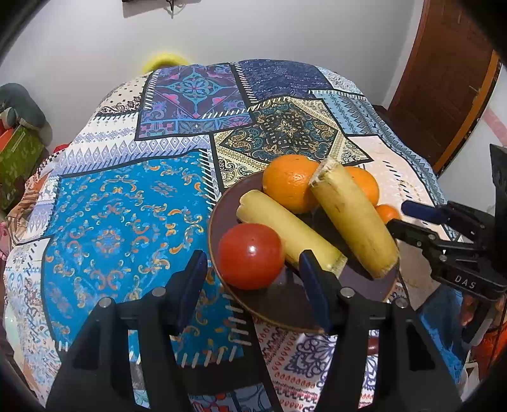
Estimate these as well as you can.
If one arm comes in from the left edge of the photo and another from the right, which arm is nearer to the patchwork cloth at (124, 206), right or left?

left

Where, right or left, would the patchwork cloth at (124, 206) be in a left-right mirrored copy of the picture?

right

